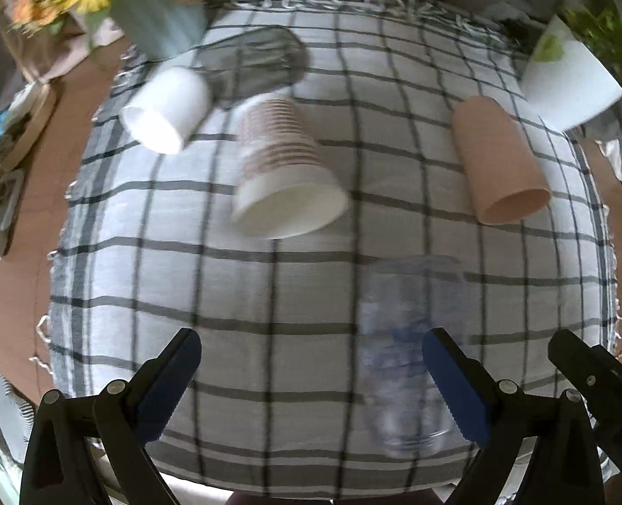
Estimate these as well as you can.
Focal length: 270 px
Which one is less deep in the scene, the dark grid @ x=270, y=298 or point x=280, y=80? The dark grid @ x=270, y=298, by the look of it.
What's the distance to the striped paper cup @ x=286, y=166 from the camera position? Estimated at 14.4 cm.
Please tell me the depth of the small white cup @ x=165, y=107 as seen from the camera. Close to 16.8 cm.
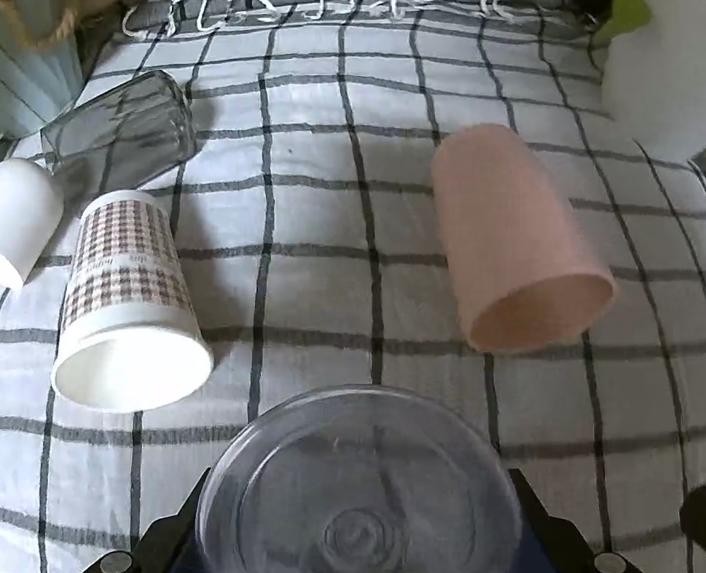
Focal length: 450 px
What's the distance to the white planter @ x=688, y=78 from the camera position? Estimated at 23.3 cm.
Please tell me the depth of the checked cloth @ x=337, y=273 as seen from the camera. Close to 23.9 cm.
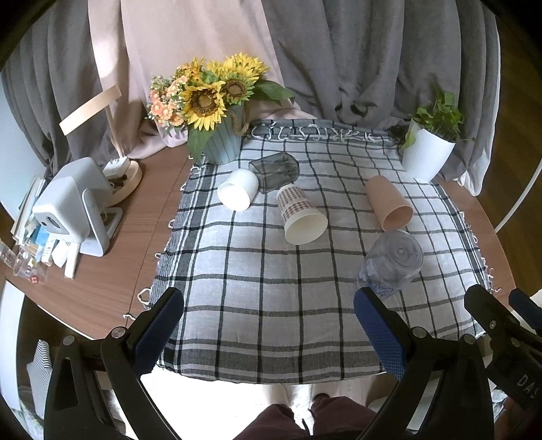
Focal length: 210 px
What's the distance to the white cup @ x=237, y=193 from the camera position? Estimated at 37.8 cm.
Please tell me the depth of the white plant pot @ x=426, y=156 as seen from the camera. Close to 39.3 cm.
